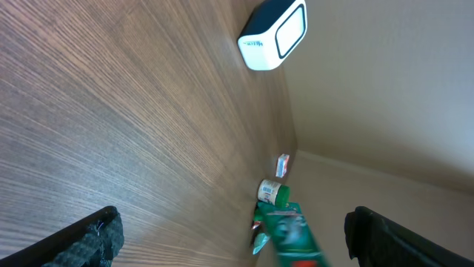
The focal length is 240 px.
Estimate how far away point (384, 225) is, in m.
0.08
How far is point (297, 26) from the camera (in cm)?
43.8
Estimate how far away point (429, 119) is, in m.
0.60
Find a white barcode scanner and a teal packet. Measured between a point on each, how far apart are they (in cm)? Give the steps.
White barcode scanner: at (274, 32), depth: about 40.1 cm
Teal packet: at (298, 251), depth: about 54.9 cm
Offset across the image: about 44.6 cm
Depth offset = 54.9 - 40.1 = 14.8 cm
Straight-line distance = sqrt(offset across the image^2 + depth offset^2) = sqrt(44.6^2 + 14.8^2) = 47.0 cm
